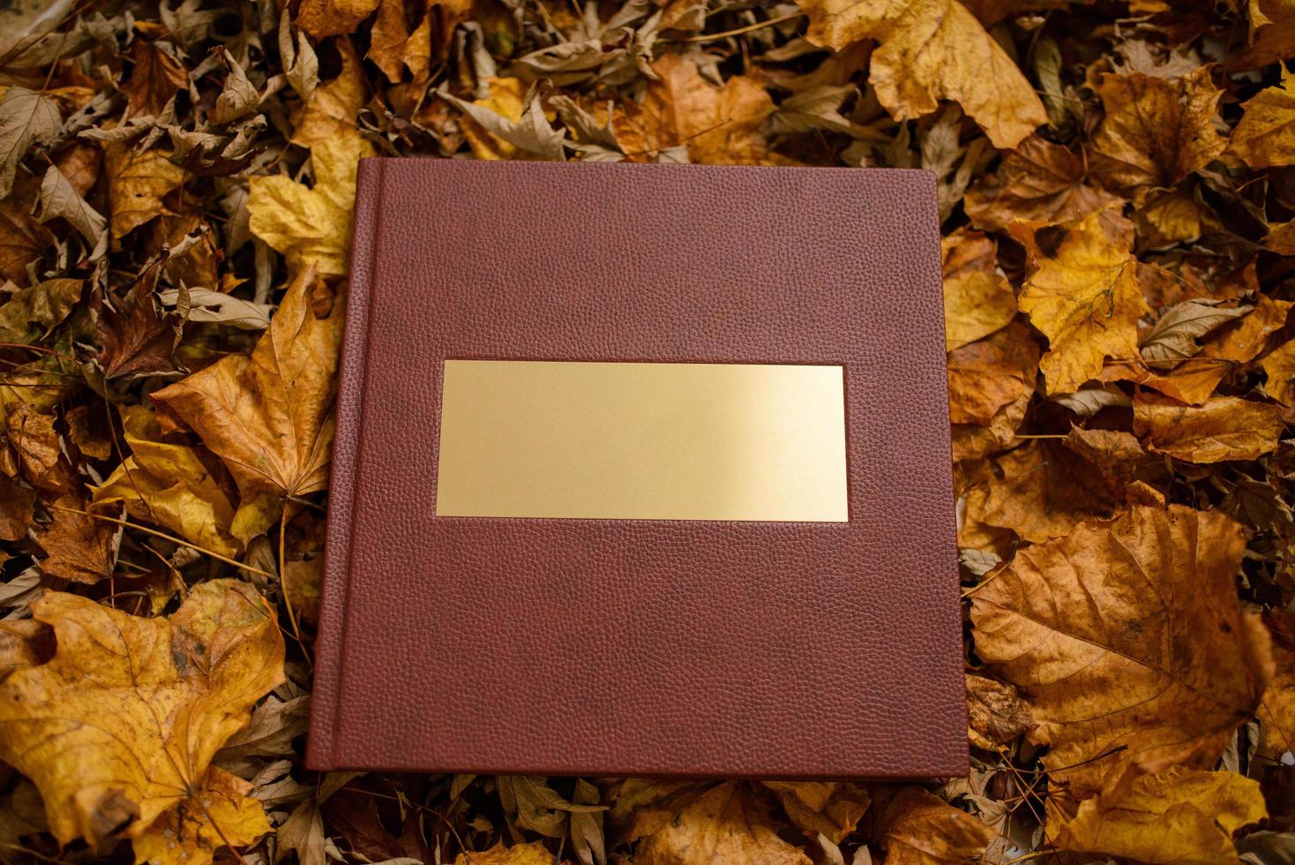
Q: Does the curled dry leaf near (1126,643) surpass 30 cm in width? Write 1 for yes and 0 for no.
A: 0
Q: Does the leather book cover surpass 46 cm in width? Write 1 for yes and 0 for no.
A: 0
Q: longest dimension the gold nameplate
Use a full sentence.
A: The maximum extent of the gold nameplate is roughly 19.7 cm.
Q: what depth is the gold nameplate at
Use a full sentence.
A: The distance from the camera to the gold nameplate is 47.7 cm.
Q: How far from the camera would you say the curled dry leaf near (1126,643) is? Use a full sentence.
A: In this image, the depth of the curled dry leaf near (1126,643) is roughly 47.8 cm.
